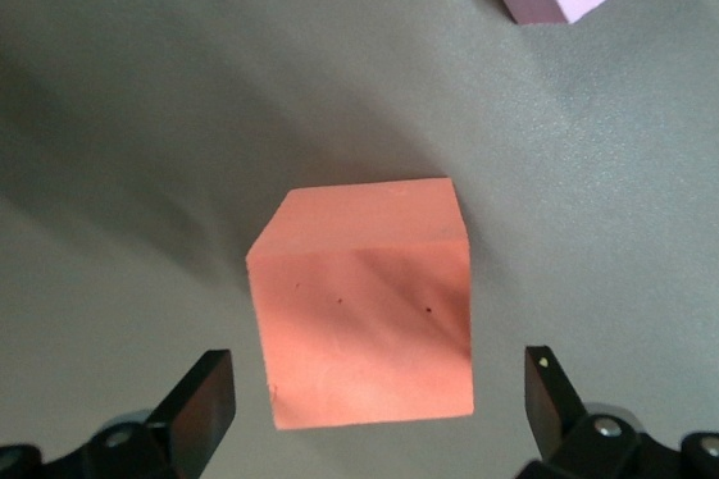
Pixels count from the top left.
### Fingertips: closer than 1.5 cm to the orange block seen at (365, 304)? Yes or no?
No.

